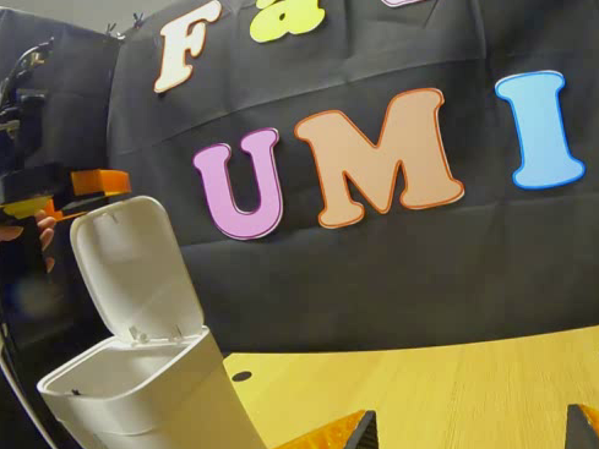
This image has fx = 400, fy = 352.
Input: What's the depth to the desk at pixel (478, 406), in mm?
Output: 515 millimeters
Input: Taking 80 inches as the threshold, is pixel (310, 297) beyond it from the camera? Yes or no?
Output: No
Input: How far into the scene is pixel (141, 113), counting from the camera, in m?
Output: 1.218 meters
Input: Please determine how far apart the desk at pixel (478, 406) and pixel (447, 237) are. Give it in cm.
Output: 40.0 centimeters
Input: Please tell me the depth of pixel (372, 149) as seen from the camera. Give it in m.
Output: 0.844 meters
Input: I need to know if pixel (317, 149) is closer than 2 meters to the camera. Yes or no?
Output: Yes
